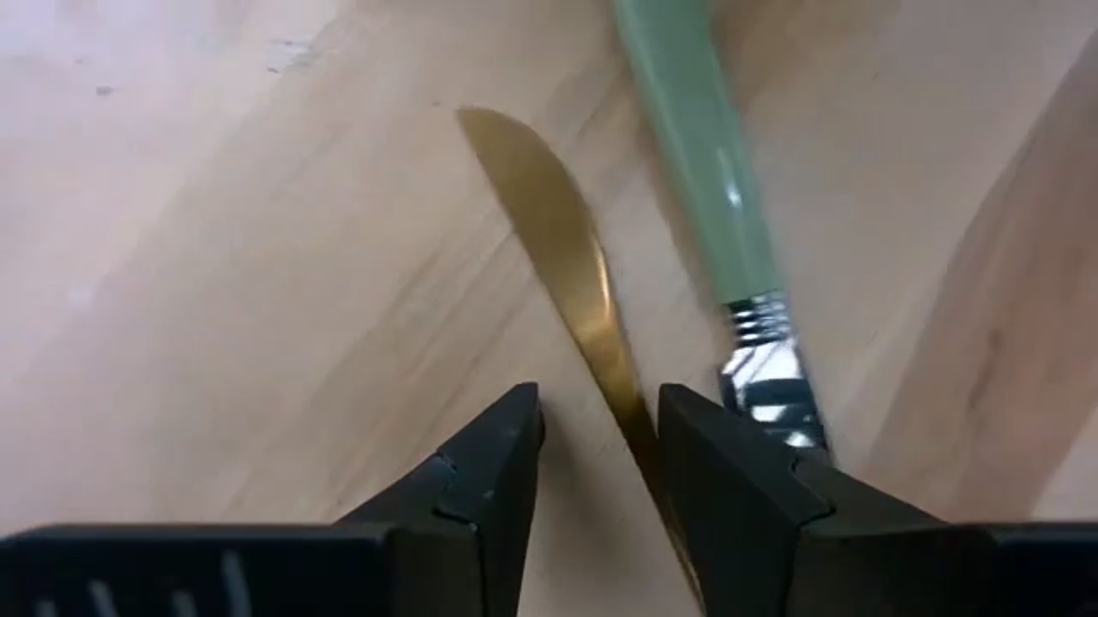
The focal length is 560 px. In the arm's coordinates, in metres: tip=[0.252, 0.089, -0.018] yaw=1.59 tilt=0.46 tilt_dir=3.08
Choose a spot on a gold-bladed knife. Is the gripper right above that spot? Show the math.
Gold-bladed knife: pixel (575, 326)
Going straight down, the gripper lands at: (604, 409)
Offset right in the picture ~ -0.006 m
Offset up in the picture ~ 0.016 m
Picture right, in the arm's axes = (cos(yaw), sin(yaw)) = (cos(1.59), sin(1.59)) = (-0.019, 1.000)
Picture up, in the arm's axes = (-sin(yaw), cos(yaw)) = (-1.000, -0.019)
Move = offset right * picture right + offset up * picture up = -0.006 * (-0.019, 1.000) + 0.016 * (-1.000, -0.019) = (-0.016, -0.006) m
New position = tip + move = (0.252, 0.089) + (-0.016, -0.006) = (0.236, 0.083) m
Distance to move = sqrt((-0.016)**2 + (-0.006)**2) = 0.017 m
Lined up (within 0.02 m)? 0.017 < 0.02, so yes
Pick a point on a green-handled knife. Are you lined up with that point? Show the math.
Green-handled knife: pixel (704, 189)
Going straight down, the gripper lands at: (604, 409)
Offset right in the picture ~ 0.018 m
Offset up in the picture ~ 0.041 m
Picture right, in the arm's axes = (cos(yaw), sin(yaw)) = (cos(1.59), sin(1.59)) = (-0.019, 1.000)
Picture up, in the arm's axes = (-sin(yaw), cos(yaw)) = (-1.000, -0.019)
Move = offset right * picture right + offset up * picture up = 0.018 * (-0.019, 1.000) + 0.041 * (-1.000, -0.019) = (-0.041, 0.017) m
New position = tip + move = (0.252, 0.089) + (-0.041, 0.017) = (0.211, 0.106) m
Distance to move = sqrt((-0.041)**2 + 0.017**2) = 0.044 m
Lined up (within 0.02 m)? 0.044 >= 0.02, so no
